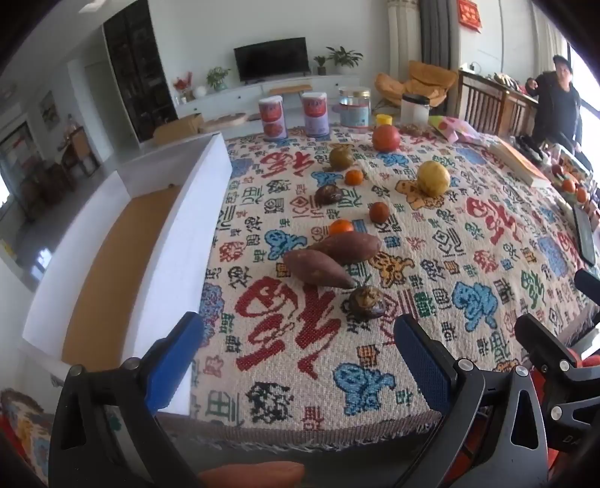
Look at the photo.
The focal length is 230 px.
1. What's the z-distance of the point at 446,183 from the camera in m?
0.317
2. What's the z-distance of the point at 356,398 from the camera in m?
0.183
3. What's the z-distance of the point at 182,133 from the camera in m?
2.294
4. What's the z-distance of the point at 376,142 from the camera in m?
0.460
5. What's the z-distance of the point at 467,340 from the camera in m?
0.195
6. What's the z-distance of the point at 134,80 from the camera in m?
1.884
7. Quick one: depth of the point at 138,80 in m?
1.900
